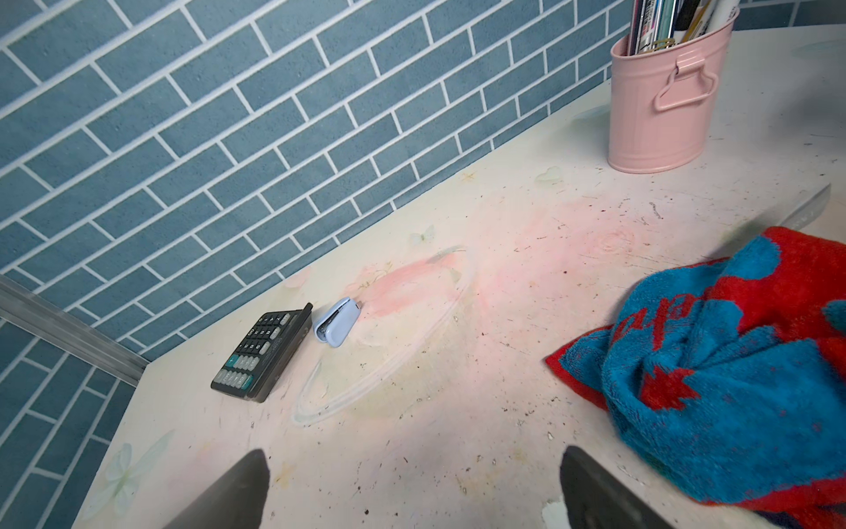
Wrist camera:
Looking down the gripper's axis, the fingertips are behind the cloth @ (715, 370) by 2.4 inches.
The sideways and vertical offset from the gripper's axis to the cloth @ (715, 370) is 6.4 inches right and 0.9 inches down.
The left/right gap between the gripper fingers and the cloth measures 6.4 inches right.
